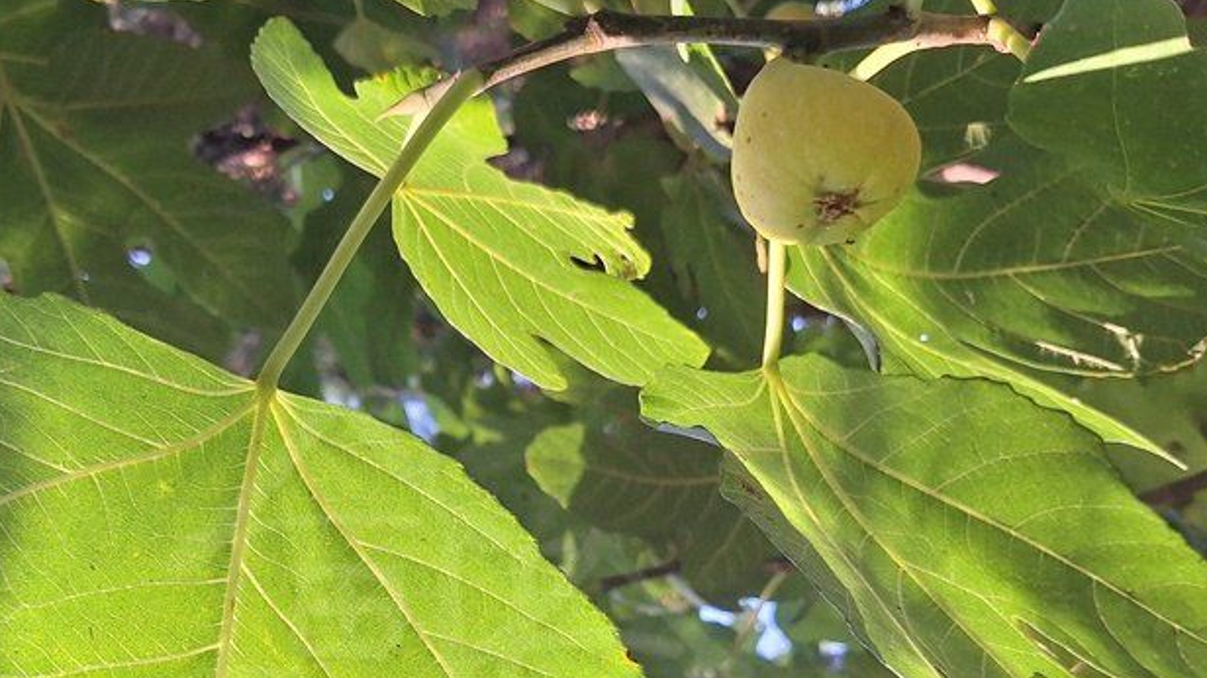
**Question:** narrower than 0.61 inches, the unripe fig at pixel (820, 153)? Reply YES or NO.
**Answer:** NO

